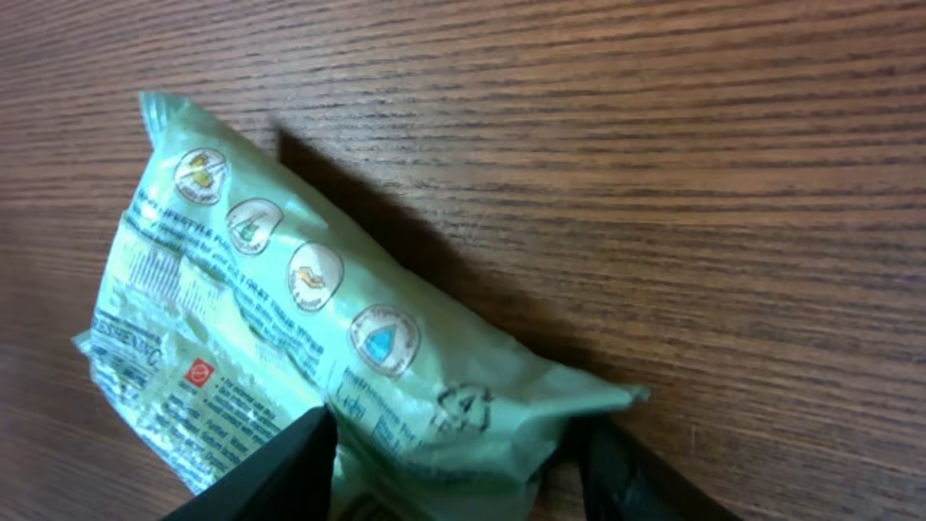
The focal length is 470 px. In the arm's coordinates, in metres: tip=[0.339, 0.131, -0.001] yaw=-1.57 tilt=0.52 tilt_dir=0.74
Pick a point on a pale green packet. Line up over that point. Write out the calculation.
Pale green packet: pixel (265, 319)
Spot straight below the gripper: (457, 431)
Offset right in the image ~ -0.036 m
Offset up in the image ~ 0.022 m
Image right, in the arm's axes = (cos(yaw), sin(yaw)) = (cos(-1.57), sin(-1.57)) = (0.001, -1.000)
Image up, in the arm's axes = (-sin(yaw), cos(yaw)) = (1.000, 0.001)
Move = offset right * image right + offset up * image up = -0.036 * (0.001, -1.000) + 0.022 * (1.000, 0.001) = (0.022, 0.036) m
Goal = tip + move = (0.339, 0.131) + (0.022, 0.036) = (0.361, 0.167) m
Length of the move = sqrt(0.022**2 + 0.036**2) = 0.042 m
Lined up to begin with (within 0.02 m)? 0.042 >= 0.02, so no
